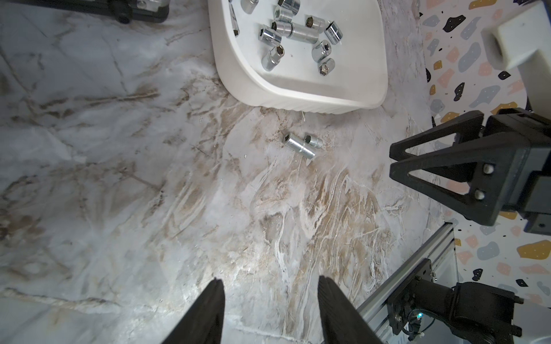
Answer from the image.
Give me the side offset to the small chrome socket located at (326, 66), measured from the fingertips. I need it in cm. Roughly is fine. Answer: Something like 8 cm to the right.
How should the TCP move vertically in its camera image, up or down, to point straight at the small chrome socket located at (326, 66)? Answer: Move up in the image.
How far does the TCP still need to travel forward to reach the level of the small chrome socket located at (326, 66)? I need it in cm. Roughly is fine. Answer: Around 25 cm forward.
